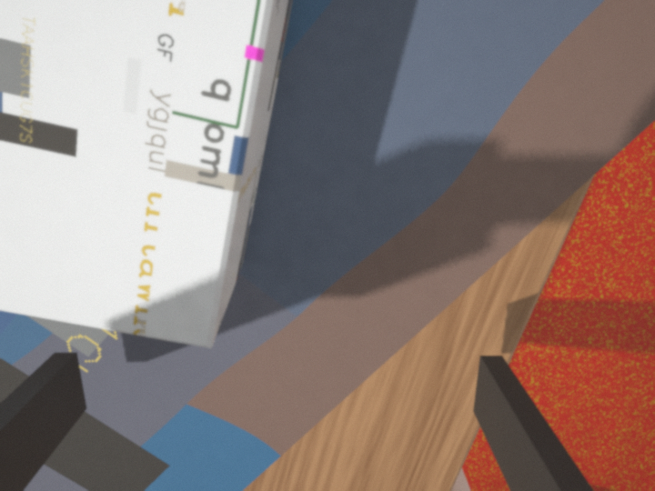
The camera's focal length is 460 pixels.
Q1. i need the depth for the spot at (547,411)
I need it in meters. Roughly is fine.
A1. Depth: 1.15 meters.

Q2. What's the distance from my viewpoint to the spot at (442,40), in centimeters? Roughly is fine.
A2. About 10 centimeters.

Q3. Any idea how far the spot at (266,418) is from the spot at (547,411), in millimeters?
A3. approx 1228 millimeters

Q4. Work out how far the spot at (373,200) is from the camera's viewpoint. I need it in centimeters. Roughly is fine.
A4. Roughly 11 centimeters.

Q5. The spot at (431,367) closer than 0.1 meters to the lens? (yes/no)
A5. No.

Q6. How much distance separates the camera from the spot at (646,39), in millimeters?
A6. The spot at (646,39) sits about 97 millimeters away.

